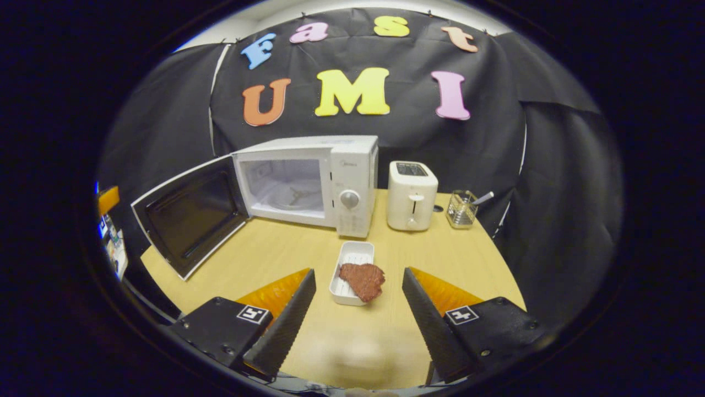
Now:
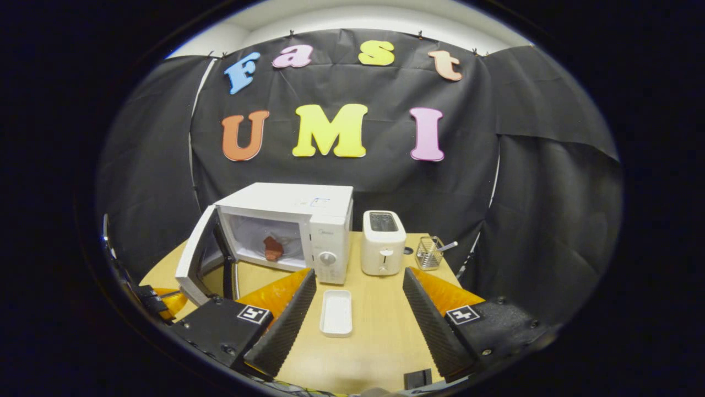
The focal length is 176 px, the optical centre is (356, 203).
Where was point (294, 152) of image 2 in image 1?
[317, 112]
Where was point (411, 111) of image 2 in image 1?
[432, 74]
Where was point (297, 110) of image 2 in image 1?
[318, 75]
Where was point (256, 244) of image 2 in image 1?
[273, 198]
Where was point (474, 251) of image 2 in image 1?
[504, 222]
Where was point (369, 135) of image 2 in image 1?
[392, 94]
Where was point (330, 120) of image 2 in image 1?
[352, 82]
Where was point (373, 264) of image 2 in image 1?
[401, 213]
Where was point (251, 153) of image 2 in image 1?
[274, 116]
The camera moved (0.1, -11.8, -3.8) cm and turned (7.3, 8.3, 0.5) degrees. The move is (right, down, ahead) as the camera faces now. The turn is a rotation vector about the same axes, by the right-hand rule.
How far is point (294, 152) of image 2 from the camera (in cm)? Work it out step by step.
In image 1: (317, 112)
Lens distortion: too large to triangulate
Estimated depth: about 82.6 cm
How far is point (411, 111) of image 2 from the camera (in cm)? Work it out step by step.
In image 1: (432, 74)
Lens distortion: too large to triangulate
Estimated depth: about 71.9 cm
